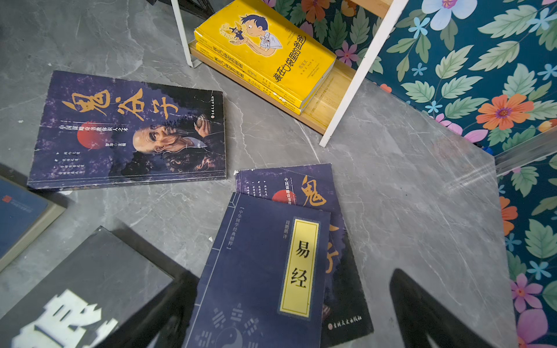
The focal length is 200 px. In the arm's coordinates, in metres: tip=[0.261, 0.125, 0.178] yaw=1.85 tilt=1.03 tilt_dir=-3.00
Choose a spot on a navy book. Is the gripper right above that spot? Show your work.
Navy book: pixel (258, 307)
Going straight down, the gripper lands at: (260, 288)
Error right in the image: about -0.002 m
Error up in the image: about -0.016 m
Image right, in the arm's axes = (cos(yaw), sin(yaw)) = (cos(1.85), sin(1.85)) = (-0.276, 0.961)
Image up, in the arm's axes = (-sin(yaw), cos(yaw)) = (-0.961, -0.276)
Move = error right * image right + error up * image up = -0.002 * (-0.276, 0.961) + (-0.016) * (-0.961, -0.276) = (0.016, 0.002) m
Target = tip + move = (0.261, 0.125) + (0.016, 0.002) = (0.277, 0.127) m
Distance to move = sqrt(0.016^2 + 0.002^2) = 0.016 m
Lined up (within 0.02 m)? 0.016 < 0.02, so yes
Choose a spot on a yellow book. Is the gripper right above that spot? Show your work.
Yellow book: pixel (200, 47)
Going straight down, the gripper lands at: (260, 288)
Error right in the image: about -0.129 m
Error up in the image: about 0.330 m
Image right, in the arm's axes = (cos(yaw), sin(yaw)) = (cos(1.85), sin(1.85)) = (-0.276, 0.961)
Image up, in the arm's axes = (-sin(yaw), cos(yaw)) = (-0.961, -0.276)
Move = error right * image right + error up * image up = -0.129 * (-0.276, 0.961) + 0.330 * (-0.961, -0.276) = (-0.282, -0.215) m
Target = tip + move = (0.261, 0.125) + (-0.282, -0.215) = (-0.021, -0.090) m
Distance to move = sqrt((-0.282)^2 + (-0.215)^2) = 0.355 m
Lined up (within 0.02 m)? 0.355 >= 0.02, so no
